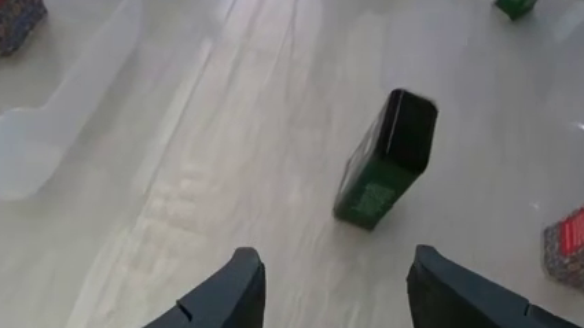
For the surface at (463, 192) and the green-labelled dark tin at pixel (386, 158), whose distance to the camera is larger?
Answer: The surface at (463, 192)
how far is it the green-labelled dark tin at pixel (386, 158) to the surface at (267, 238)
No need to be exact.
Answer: 101 mm
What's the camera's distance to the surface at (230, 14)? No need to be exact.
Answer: 415 mm
